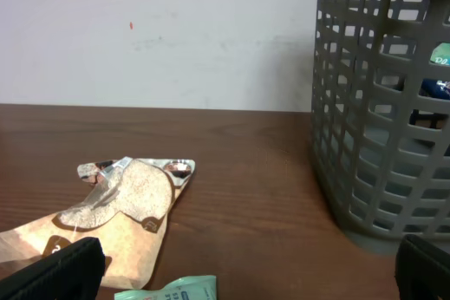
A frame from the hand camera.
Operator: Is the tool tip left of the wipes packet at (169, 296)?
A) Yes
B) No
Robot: B) No
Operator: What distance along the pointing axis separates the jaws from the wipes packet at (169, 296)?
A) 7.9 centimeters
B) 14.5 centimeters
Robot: A) 7.9 centimeters
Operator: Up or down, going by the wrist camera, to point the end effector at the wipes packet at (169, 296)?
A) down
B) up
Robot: A) down
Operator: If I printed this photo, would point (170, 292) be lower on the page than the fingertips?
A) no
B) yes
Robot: B) yes
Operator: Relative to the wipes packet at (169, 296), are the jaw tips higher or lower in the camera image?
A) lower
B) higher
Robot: B) higher
